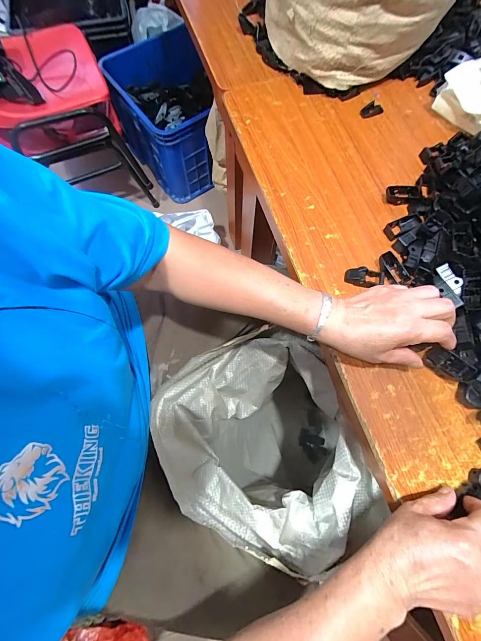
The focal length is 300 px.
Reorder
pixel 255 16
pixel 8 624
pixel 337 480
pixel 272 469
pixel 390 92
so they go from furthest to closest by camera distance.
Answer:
pixel 272 469 → pixel 255 16 → pixel 390 92 → pixel 337 480 → pixel 8 624

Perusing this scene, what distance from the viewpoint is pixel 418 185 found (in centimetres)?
47.2

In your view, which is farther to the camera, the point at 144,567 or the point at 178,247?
the point at 144,567

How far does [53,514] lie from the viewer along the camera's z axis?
25.3 cm

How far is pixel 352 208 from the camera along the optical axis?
47.1 cm

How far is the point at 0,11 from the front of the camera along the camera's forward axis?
1376 millimetres

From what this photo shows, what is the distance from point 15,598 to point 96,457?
0.346ft

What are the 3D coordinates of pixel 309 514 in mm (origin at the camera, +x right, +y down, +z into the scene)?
(101, 287, 446)

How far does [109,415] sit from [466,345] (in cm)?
41.8

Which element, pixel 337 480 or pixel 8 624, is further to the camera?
pixel 337 480

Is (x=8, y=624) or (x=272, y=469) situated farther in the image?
(x=272, y=469)

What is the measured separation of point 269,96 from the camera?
1.747ft

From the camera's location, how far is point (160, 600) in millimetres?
382

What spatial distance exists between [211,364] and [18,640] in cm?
38.1

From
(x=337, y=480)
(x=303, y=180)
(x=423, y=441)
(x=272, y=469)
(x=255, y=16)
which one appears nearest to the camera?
(x=423, y=441)

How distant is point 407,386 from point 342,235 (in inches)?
9.11

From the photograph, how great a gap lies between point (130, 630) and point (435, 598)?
50.1 cm

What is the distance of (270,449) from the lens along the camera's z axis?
0.82 m

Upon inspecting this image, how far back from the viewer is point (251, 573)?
0.40 metres

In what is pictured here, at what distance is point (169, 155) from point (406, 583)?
114.5 centimetres

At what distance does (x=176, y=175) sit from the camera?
43.60 inches

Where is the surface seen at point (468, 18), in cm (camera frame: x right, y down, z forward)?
(42.0, -55.8, 55.6)

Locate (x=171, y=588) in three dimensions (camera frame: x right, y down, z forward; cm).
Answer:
(-8.8, 34.2, 38.5)
